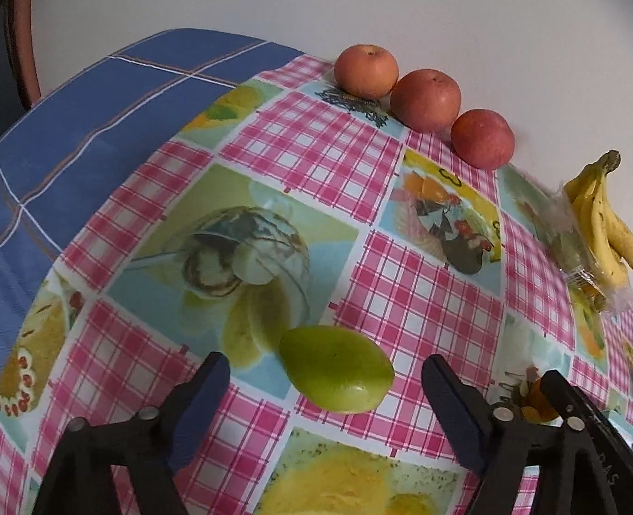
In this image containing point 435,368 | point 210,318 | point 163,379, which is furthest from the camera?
point 210,318

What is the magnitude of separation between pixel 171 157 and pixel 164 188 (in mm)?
30

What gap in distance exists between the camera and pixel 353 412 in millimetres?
109

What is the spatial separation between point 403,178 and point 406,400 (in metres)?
0.163

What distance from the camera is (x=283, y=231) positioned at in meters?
0.165

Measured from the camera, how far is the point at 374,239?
0.579 feet

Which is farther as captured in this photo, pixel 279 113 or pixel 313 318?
pixel 279 113

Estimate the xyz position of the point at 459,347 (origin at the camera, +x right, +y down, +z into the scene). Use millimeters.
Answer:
(91, 56, 155)

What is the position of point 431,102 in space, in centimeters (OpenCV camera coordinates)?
(11.2, -15.5, 23.2)

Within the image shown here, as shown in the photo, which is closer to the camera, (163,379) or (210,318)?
(163,379)

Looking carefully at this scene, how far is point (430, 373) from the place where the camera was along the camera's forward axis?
0.307 feet

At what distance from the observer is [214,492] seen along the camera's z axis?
8.9 centimetres

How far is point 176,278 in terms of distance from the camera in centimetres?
13.6

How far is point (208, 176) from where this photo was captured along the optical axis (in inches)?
6.77

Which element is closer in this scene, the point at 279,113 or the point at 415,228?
the point at 415,228

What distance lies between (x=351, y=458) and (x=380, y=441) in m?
0.018

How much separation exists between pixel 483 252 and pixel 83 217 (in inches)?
11.54

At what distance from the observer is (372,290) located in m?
0.160

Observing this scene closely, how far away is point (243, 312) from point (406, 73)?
13.59 inches

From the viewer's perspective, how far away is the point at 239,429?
0.109 meters

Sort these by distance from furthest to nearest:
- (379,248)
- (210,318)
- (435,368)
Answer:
(379,248) > (210,318) > (435,368)

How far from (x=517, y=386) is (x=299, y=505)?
0.552 feet

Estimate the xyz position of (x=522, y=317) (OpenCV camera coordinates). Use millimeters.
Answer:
(165, 45, 177)
